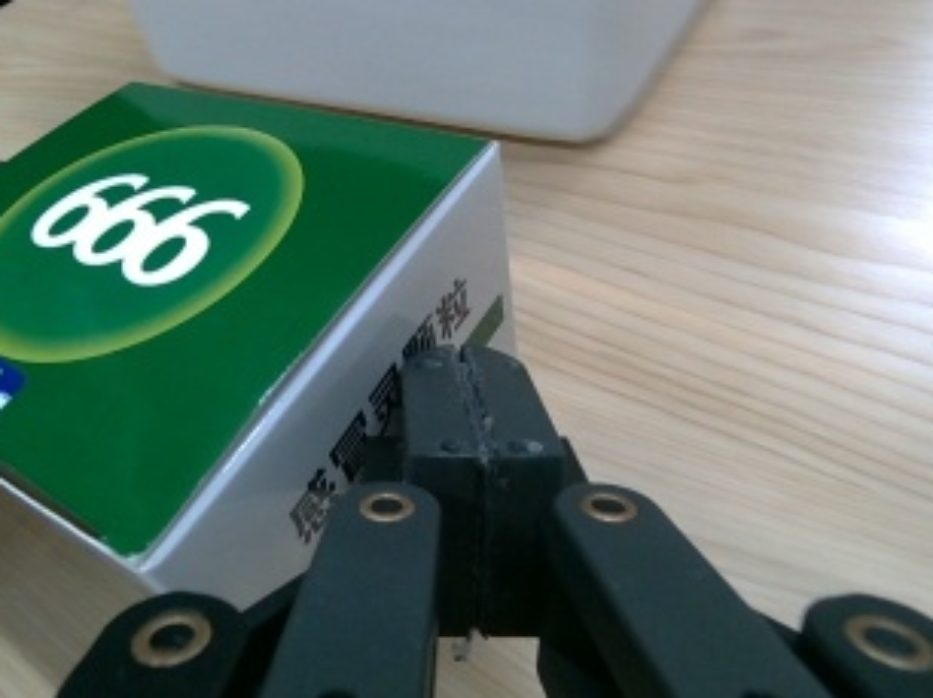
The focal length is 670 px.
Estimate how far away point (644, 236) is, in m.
0.187
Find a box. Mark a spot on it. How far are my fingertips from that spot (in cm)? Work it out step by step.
Where the fingertips would meet: at (456, 403), depth ≈ 11.2 cm
Box: at (141, 321), depth ≈ 8.2 cm
Forward = object depth − fingertip depth = 8.2 − 11.2 = -3.0 cm
Right of the fingertips ≈ -4.1 cm
Down from the fingertips ≈ -1.2 cm
Total distance = √(forward² + right² + down²) = √((-3.0)² + (-4.1)² + (-1.2)²) = 5.2 cm
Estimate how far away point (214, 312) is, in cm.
8.0
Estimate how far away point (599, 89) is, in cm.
19.8
